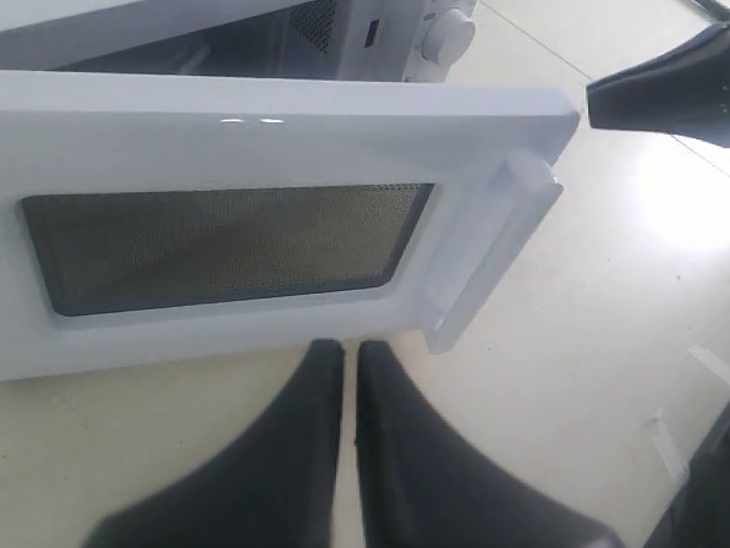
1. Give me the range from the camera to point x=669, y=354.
58.5 centimetres
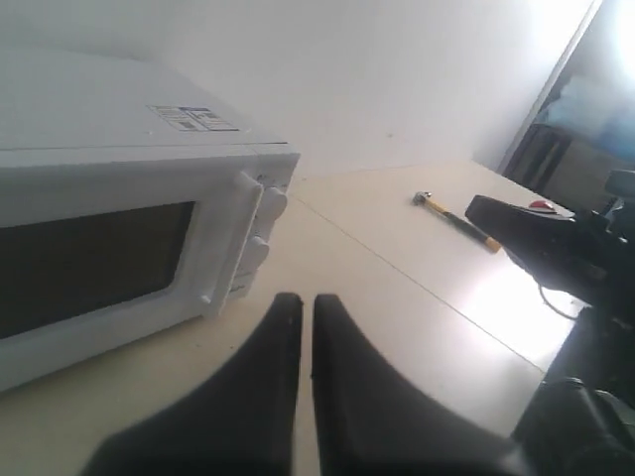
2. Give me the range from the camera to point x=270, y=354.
8.5 centimetres
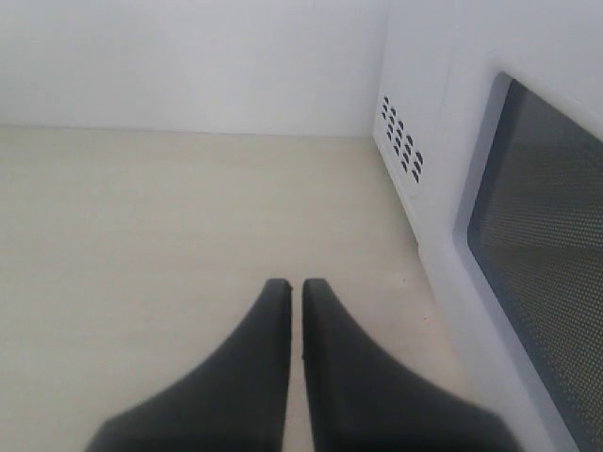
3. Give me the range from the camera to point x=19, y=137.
61.1 centimetres
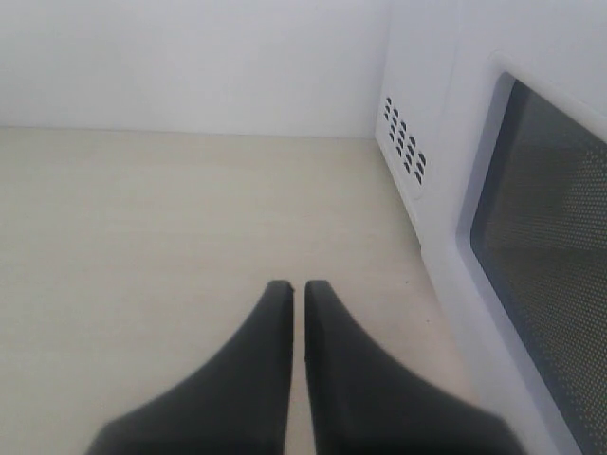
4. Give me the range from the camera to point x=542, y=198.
24.8 centimetres
